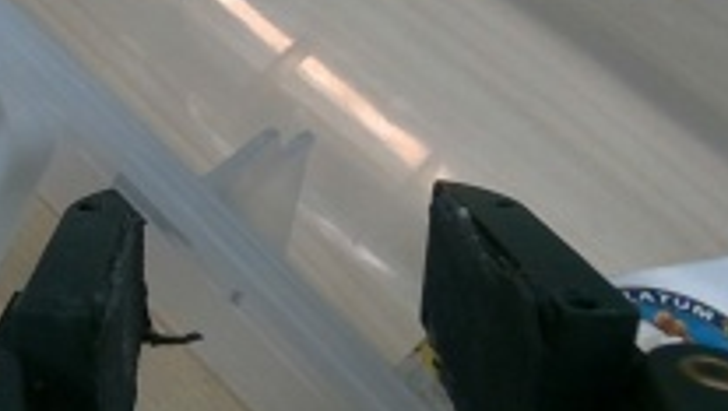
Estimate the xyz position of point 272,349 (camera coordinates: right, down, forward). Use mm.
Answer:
(-22, 34, 179)

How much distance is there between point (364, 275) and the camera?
19.0 cm

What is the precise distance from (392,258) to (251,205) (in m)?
0.037

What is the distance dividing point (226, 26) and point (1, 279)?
0.093m

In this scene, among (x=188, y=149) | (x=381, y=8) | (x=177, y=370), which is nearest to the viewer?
(x=177, y=370)

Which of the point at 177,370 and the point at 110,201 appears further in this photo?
the point at 177,370

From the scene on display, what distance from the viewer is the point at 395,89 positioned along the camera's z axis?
0.697 feet

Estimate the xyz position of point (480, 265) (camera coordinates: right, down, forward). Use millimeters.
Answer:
(13, 7, 90)

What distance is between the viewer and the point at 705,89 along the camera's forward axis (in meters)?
0.228

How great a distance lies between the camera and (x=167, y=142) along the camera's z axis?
0.194 m

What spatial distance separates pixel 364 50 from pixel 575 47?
0.059 m

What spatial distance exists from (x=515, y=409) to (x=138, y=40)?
0.160 m

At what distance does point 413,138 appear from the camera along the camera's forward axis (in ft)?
0.679

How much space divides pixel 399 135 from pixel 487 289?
12.2 centimetres

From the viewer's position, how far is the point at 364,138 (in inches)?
8.06

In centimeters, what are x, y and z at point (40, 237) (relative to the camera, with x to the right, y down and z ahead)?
(-8.1, 0.8, 18.0)

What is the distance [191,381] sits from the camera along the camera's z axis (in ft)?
0.567

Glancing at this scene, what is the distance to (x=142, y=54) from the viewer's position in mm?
204

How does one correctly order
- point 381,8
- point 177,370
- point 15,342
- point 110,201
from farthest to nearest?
1. point 381,8
2. point 177,370
3. point 110,201
4. point 15,342

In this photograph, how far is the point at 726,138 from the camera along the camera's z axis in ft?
0.730

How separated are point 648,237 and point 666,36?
63mm

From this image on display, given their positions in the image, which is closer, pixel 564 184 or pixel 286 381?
pixel 286 381

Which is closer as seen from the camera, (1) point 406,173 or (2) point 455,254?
(2) point 455,254
